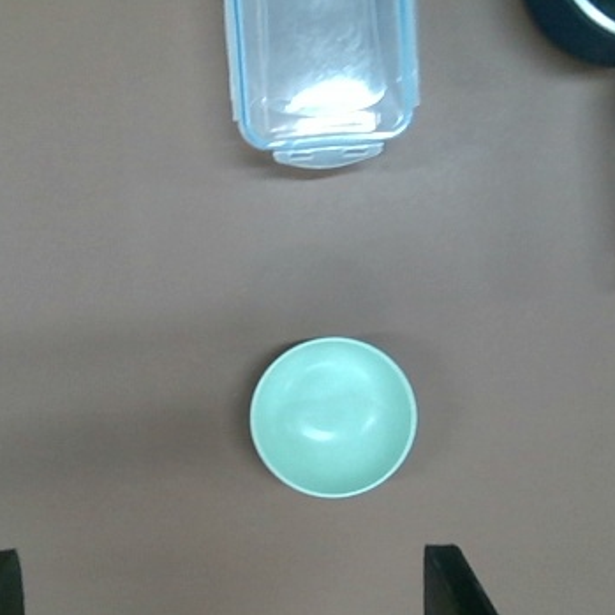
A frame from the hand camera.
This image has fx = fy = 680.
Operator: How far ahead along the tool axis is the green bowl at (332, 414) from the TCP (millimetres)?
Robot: Something like 433 millimetres.
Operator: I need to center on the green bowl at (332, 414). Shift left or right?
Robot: Right, that's it.
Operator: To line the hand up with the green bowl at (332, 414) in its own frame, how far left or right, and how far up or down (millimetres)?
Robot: It's 71 millimetres right and 83 millimetres down in the gripper's frame.
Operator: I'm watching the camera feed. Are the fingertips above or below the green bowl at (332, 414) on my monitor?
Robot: In the image, the fingertips are below the green bowl at (332, 414).
